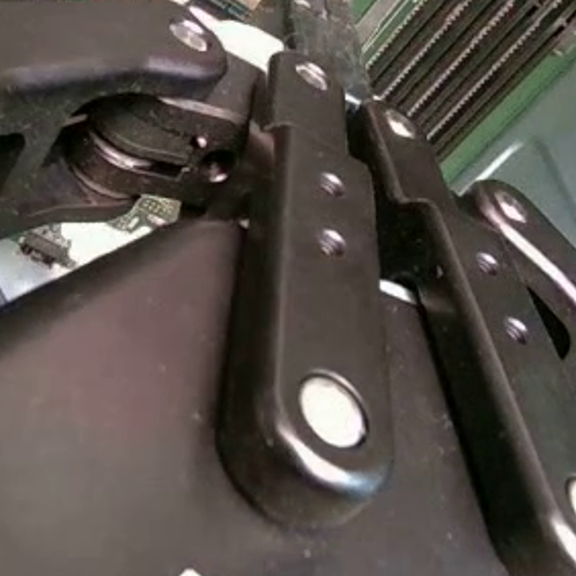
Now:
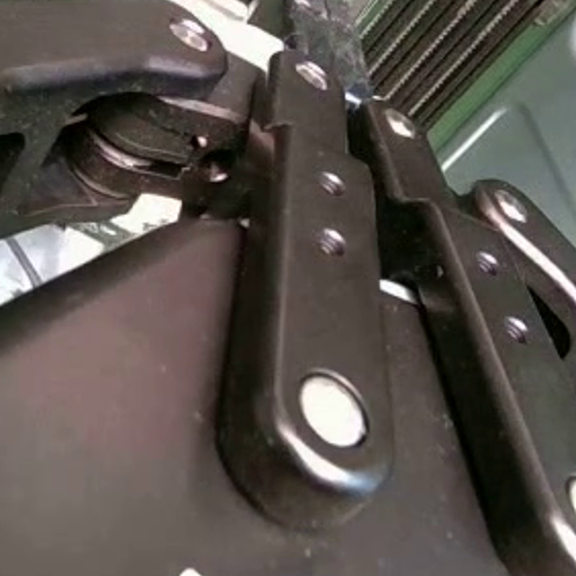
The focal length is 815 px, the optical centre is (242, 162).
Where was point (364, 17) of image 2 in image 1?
[370, 46]
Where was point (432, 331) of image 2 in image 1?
on the gripper
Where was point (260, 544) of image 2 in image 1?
on the gripper
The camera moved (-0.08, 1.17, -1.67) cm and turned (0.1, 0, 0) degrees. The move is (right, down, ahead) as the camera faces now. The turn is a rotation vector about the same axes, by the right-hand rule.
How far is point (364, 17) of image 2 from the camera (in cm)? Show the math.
In image 1: (370, 46)
Lens distortion: small
Corrected for the turn = (370, 46) rotated by (-0.1, 0, 0) degrees = (370, 47)
Shift in y = 47 - 17 = 30 px
Pixels from centre = 47 - 162 = -115 px
Depth = (focal length × move down - pixels from centre × move ahead) / shift = (815 × 1.17 - (-115) × (-1.67)) / 30 = (953.55 - 192.05) / 30 = 761.5 / 30 = 25.4 cm
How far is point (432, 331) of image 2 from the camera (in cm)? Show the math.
In image 1: it moves with the camera, so can't triangulate
Estimated depth ≈ 9.4 cm
